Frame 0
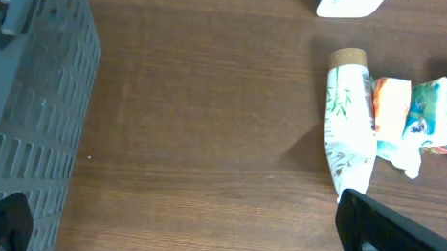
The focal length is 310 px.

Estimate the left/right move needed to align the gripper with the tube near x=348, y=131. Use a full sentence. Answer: The TCP must translate sideways to align with the tube near x=348, y=131, by 208 millimetres right.
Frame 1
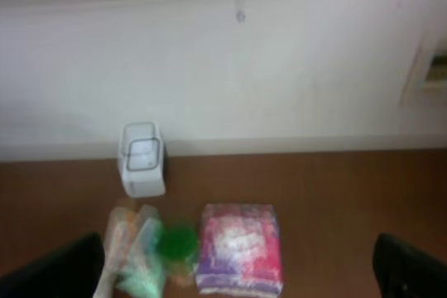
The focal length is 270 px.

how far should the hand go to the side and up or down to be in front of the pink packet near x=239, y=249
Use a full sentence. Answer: In the wrist camera view, aligning the jaws with the pink packet near x=239, y=249 takes a move of 5 millimetres right and 250 millimetres down.
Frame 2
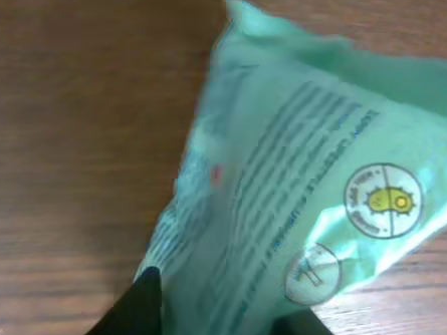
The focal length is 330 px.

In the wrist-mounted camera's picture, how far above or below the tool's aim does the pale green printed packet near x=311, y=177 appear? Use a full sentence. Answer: On the wrist cam picture, the pale green printed packet near x=311, y=177 is away from where the fingers aim, vertically, by 39 millimetres up.
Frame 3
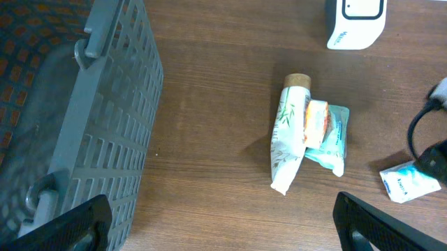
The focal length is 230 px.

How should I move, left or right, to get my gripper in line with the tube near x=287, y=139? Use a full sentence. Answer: With respect to the fingers, the tube near x=287, y=139 is located on the right.
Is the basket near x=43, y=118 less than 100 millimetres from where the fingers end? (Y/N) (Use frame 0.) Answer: N
